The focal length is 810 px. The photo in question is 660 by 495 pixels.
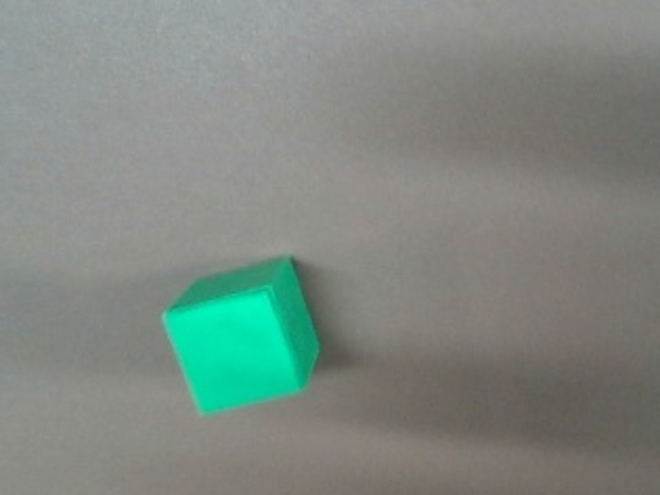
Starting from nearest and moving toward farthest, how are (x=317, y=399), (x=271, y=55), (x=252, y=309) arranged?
(x=252, y=309)
(x=271, y=55)
(x=317, y=399)

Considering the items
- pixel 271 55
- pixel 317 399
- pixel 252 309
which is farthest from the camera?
pixel 317 399

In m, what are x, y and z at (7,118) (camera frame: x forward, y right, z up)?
(0.269, -0.099, 0.039)

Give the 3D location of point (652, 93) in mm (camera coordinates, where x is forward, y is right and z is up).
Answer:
(238, 97, 46)

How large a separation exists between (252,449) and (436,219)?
0.11m

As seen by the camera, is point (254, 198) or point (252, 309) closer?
point (252, 309)

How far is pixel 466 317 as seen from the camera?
26.4 centimetres

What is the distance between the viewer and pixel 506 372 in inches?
10.52

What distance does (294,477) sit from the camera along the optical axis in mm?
288

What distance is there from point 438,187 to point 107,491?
164 mm

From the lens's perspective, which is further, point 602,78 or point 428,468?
point 428,468

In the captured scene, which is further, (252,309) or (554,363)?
(554,363)

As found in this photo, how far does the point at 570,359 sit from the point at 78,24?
0.608 ft

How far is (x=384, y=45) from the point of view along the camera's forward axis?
0.25m

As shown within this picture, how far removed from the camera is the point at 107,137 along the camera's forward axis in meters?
0.27

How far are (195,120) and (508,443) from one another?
5.83 inches

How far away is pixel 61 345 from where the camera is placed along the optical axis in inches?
11.31

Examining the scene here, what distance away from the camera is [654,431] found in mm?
265

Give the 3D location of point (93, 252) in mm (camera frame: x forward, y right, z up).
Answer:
(277, -76, -2)

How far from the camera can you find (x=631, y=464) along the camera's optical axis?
26.9 cm

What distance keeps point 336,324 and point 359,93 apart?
0.07 meters

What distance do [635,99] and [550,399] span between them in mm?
101

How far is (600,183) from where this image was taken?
9.73 inches
